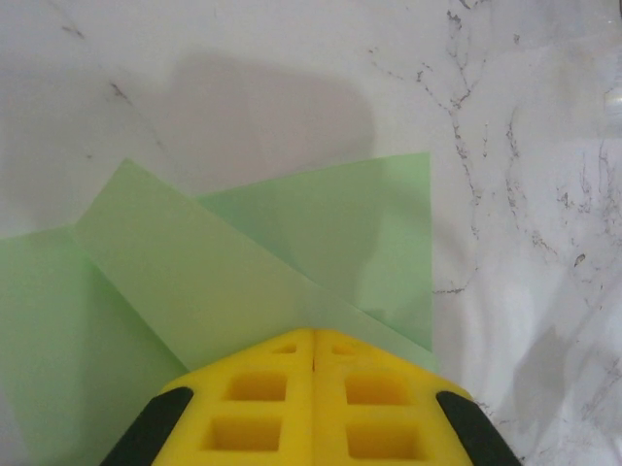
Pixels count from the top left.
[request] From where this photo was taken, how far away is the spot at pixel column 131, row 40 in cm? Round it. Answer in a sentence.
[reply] The estimated depth of the spot at pixel column 131, row 40 from the camera is 6 centimetres.
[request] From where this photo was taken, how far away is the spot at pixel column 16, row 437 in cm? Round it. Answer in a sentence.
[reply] The estimated depth of the spot at pixel column 16, row 437 from the camera is 6 centimetres.
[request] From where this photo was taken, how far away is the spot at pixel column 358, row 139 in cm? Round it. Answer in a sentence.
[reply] The estimated depth of the spot at pixel column 358, row 139 from the camera is 10 centimetres.
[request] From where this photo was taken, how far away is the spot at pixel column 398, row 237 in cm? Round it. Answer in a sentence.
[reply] The estimated depth of the spot at pixel column 398, row 237 from the camera is 11 centimetres.
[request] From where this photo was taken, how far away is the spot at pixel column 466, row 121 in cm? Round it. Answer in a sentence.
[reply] The estimated depth of the spot at pixel column 466, row 121 from the camera is 12 centimetres.
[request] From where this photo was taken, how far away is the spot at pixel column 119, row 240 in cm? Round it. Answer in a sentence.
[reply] The estimated depth of the spot at pixel column 119, row 240 from the camera is 6 centimetres.
